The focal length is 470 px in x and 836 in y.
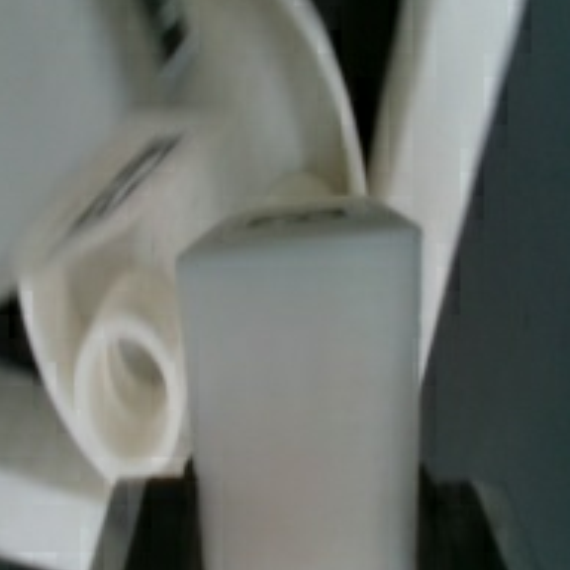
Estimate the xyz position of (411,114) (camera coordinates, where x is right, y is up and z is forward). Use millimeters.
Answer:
(32, 25, 121)

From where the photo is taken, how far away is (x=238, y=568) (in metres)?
0.083

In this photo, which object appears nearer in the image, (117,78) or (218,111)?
(117,78)

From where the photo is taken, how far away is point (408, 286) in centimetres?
7.4

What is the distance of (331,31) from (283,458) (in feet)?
0.300

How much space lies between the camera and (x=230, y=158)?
14.9 cm

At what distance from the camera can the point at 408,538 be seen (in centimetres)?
8.2

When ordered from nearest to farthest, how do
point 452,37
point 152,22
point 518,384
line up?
point 152,22
point 452,37
point 518,384

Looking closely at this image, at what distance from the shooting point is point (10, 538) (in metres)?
0.158

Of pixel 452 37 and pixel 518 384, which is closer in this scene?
pixel 452 37

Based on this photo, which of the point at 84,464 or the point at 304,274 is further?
the point at 84,464

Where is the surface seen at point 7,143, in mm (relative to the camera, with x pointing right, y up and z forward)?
(-40, 11, 67)

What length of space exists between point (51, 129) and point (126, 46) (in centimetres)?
1.3

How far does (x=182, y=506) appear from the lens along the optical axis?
0.078 metres

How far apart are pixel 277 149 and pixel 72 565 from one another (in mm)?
106

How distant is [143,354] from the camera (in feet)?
0.525

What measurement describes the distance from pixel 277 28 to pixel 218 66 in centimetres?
2.1

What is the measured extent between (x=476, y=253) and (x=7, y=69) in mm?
145

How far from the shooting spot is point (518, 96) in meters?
0.151

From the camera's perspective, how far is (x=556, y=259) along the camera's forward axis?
164 millimetres

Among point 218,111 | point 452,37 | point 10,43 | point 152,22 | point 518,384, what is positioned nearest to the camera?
point 10,43

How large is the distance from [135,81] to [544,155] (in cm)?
13.7

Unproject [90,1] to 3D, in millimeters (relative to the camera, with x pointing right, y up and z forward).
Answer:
(-26, 22, 63)
